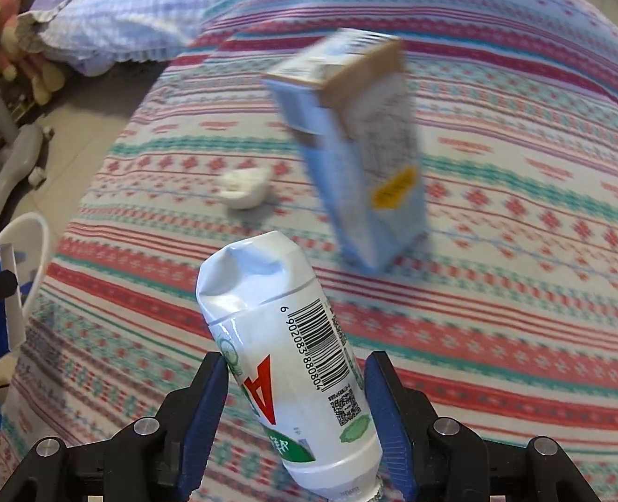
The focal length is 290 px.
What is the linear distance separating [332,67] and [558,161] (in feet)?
0.699

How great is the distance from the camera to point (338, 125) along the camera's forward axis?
0.106 m

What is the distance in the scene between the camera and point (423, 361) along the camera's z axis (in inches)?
6.08

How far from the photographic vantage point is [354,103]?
10.5 cm

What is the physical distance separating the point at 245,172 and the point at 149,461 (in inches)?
7.67

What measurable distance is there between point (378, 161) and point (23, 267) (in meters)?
0.497

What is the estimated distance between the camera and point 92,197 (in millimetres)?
285

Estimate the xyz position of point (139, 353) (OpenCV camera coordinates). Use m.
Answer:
(-0.111, 0.067, 0.185)

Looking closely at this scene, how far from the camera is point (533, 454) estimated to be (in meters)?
0.054

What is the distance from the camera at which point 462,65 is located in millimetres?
242

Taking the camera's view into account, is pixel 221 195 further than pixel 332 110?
Yes

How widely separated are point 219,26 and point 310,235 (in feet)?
0.949

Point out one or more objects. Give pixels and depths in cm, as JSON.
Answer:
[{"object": "pale blue carton", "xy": [357, 149], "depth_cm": 11.8}, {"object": "dented white bottle", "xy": [292, 359], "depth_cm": 9.1}, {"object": "crumpled tissue", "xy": [246, 188], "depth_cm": 21.3}]

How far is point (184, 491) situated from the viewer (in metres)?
0.054

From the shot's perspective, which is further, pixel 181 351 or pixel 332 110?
pixel 181 351

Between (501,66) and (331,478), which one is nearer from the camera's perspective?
(331,478)

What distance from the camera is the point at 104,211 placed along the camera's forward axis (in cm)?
26.8

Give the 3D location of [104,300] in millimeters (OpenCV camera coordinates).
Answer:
(-157, 37, 212)
